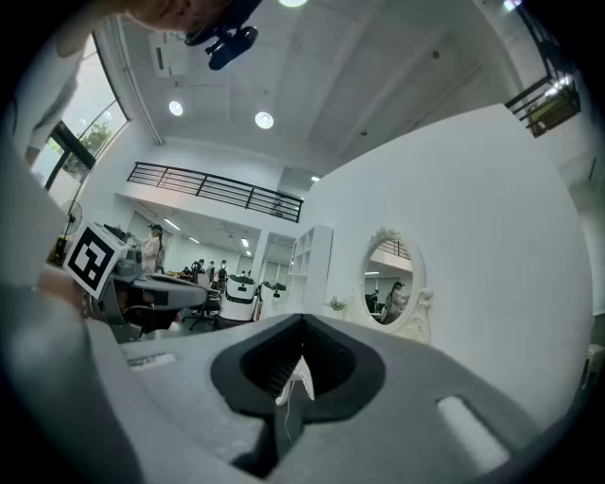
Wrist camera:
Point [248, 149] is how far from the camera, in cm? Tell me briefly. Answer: The estimated depth of point [248, 149] from the camera is 414.6 cm.
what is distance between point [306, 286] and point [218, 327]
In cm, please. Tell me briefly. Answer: A straight line from point [306, 286] to point [218, 327] would be 205.7 cm long.
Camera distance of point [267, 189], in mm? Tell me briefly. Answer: Seen from the camera, point [267, 189] lies at a depth of 4148 mm.
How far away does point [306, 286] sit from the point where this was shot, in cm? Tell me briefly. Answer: The estimated depth of point [306, 286] from the camera is 157.1 cm.
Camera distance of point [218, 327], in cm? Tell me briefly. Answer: Relative to the camera, point [218, 327] sits at a depth of 220.3 cm.
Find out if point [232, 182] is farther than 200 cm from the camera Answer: Yes.
